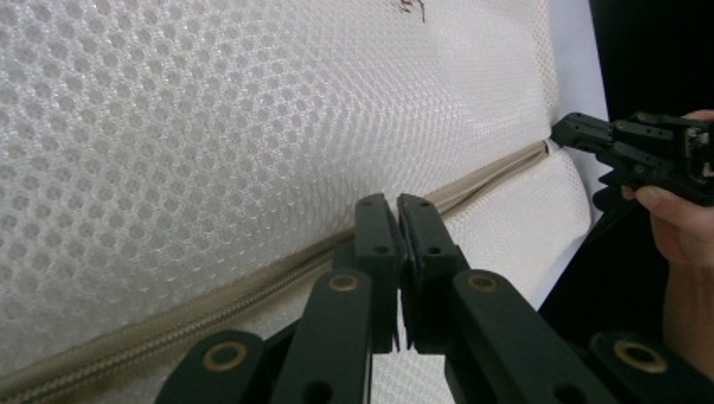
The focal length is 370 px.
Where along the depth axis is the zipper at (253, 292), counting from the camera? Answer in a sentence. It's about 11.7 cm away.
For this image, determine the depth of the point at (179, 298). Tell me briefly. Looks like 9.9 cm.
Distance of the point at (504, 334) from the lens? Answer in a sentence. It's about 5.7 cm away.
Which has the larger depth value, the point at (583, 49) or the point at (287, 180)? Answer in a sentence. That would be the point at (583, 49).
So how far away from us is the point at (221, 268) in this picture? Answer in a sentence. It's about 10.7 cm away.
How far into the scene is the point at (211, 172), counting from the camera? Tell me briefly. Somewhere near 10.6 cm.
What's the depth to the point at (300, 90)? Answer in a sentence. It's roughly 12.5 cm from the lens.
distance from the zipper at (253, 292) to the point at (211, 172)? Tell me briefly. Around 4.0 cm.
